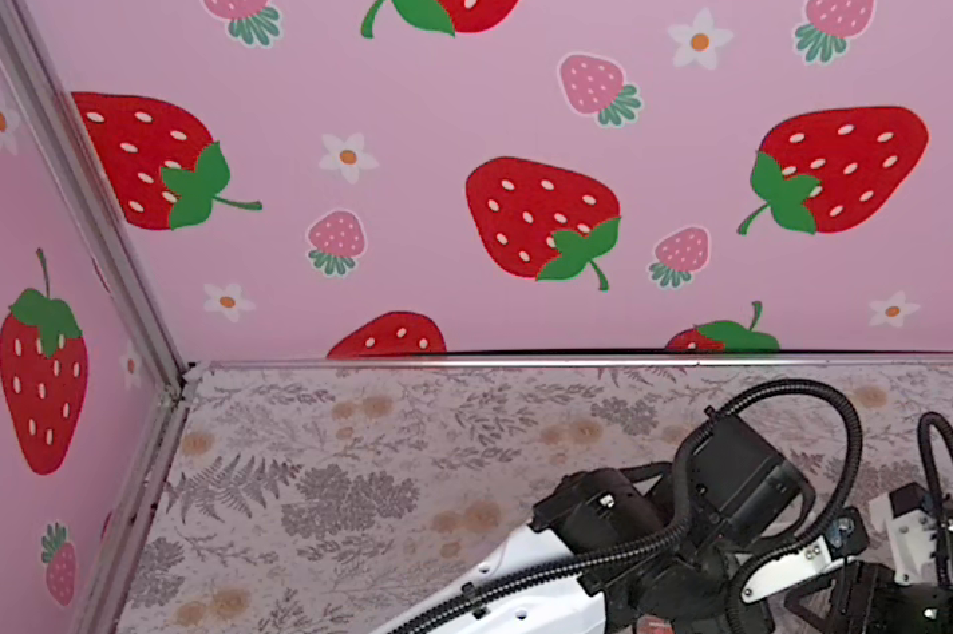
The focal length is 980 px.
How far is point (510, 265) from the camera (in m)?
1.182
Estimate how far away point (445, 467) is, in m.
1.146
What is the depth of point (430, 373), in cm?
124.8
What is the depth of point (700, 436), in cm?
58.7
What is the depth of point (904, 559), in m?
0.799
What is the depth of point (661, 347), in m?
1.292
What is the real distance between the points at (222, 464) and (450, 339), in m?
0.327
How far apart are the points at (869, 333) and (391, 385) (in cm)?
61.8
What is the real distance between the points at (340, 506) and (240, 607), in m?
0.157
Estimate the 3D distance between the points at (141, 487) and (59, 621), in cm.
20.3
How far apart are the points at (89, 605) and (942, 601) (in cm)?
89.2
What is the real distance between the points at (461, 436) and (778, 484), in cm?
65.7
